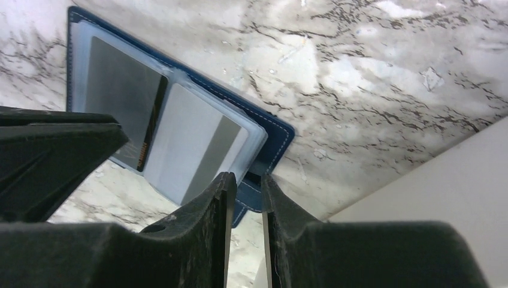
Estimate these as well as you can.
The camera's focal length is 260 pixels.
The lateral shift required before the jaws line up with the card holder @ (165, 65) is 2.0 inches left.
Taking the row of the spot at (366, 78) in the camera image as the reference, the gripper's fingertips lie below it.
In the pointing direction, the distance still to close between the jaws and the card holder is 2.3 inches.
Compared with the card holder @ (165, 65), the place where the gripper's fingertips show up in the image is lower.
